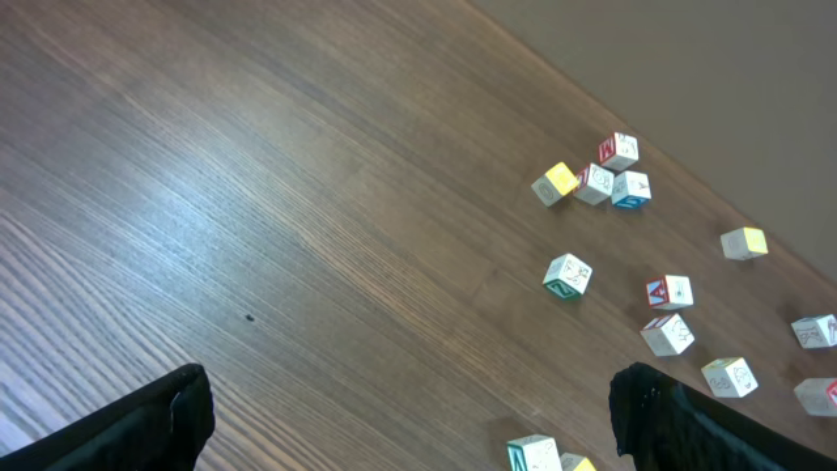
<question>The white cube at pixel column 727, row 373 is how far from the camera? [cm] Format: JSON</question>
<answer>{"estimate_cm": 41.7}</answer>
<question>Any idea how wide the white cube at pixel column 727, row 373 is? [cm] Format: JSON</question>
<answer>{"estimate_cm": 4.1}</answer>
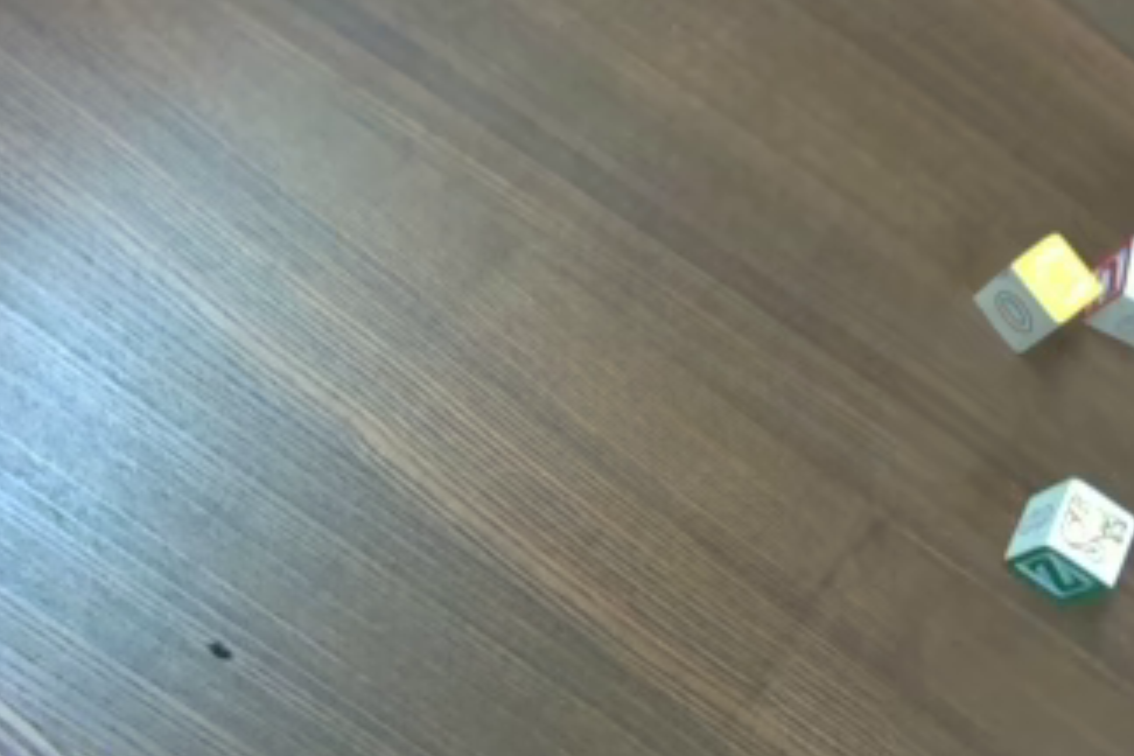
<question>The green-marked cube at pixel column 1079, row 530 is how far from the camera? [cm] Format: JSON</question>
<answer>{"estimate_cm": 40.4}</answer>
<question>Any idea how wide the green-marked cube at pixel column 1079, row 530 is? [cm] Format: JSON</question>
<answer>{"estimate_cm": 3.9}</answer>
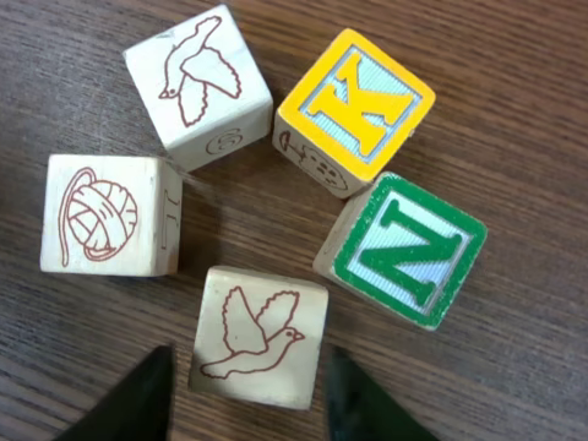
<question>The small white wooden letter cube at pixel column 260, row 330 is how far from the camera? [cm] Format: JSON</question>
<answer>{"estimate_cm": 9.5}</answer>
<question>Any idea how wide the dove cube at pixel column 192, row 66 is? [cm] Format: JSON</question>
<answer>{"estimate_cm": 2.9}</answer>
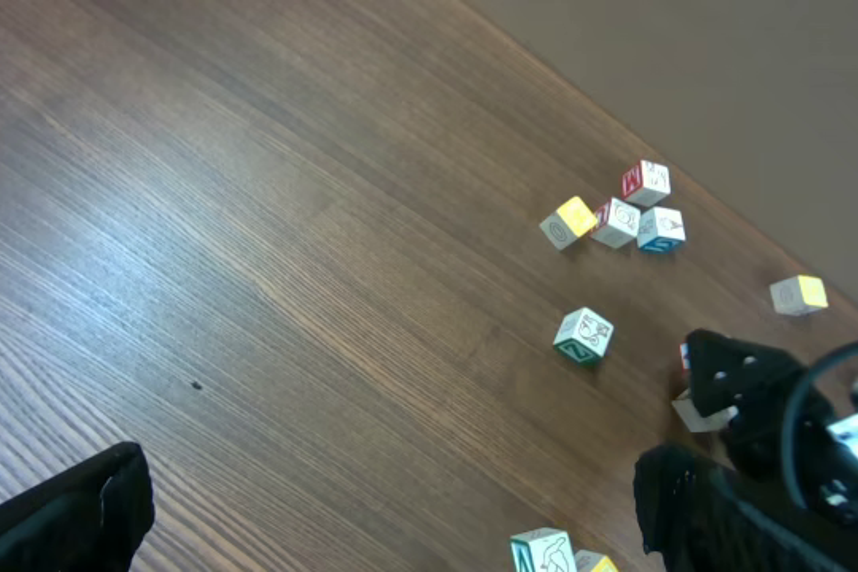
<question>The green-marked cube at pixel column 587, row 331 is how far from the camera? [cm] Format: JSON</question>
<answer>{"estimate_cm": 40.3}</answer>
